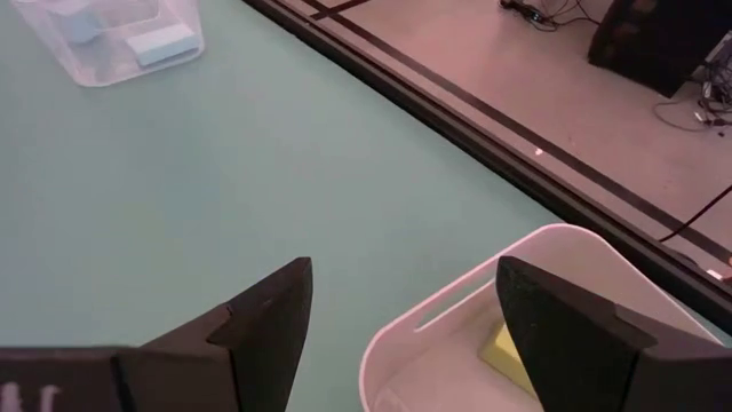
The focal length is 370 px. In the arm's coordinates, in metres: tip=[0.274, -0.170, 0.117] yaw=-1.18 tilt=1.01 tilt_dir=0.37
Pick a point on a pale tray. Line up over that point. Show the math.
Pale tray: pixel (459, 309)
Where the gripper would land: (388, 331)
Offset right in the image ≈ 0.040 m
Offset up in the image ≈ 0.024 m
Image right, in the arm's axes = (cos(yaw), sin(yaw)) = (cos(-1.18), sin(-1.18)) = (0.381, -0.925)
Image up, in the arm's axes = (-sin(yaw), cos(yaw)) = (0.925, 0.381)
Move = offset right × image right + offset up × image up = 0.040 × (0.381, -0.925) + 0.024 × (0.925, 0.381) = (0.037, -0.028) m
Goal = tip + move = (0.274, -0.170) + (0.037, -0.028) = (0.311, -0.198) m
Length of the move = √(0.037² + (-0.028)²) = 0.046 m
Lined up before moving (within 0.02 m)? 0.046 ≥ 0.02, so no
